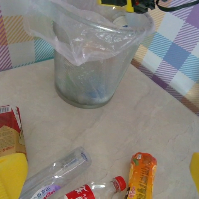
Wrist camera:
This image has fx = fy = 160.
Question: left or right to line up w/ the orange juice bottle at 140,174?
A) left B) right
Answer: B) right

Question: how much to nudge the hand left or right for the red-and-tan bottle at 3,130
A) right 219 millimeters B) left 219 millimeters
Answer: B) left 219 millimeters

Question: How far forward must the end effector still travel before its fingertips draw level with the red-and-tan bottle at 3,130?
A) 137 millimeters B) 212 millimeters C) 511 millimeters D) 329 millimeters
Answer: B) 212 millimeters

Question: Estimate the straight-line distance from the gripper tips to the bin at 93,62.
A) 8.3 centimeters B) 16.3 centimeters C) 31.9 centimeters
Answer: C) 31.9 centimeters

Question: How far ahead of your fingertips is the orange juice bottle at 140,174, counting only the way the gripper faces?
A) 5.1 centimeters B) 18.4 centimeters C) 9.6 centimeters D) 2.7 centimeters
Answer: B) 18.4 centimeters

